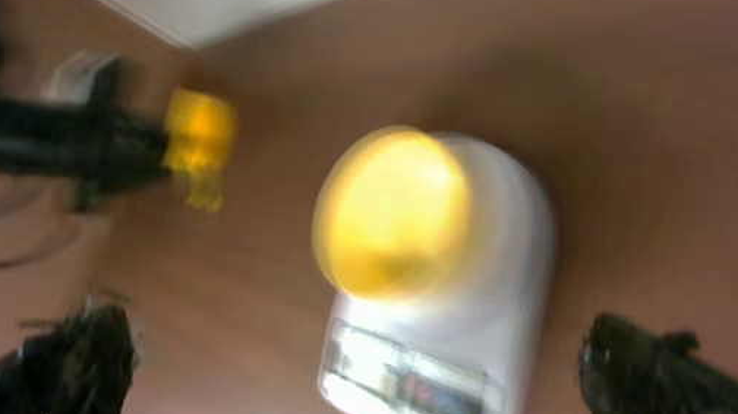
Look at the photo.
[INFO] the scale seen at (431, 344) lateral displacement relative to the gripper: right by 45 millimeters
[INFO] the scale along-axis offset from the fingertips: 173 millimeters
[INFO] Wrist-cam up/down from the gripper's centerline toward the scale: down
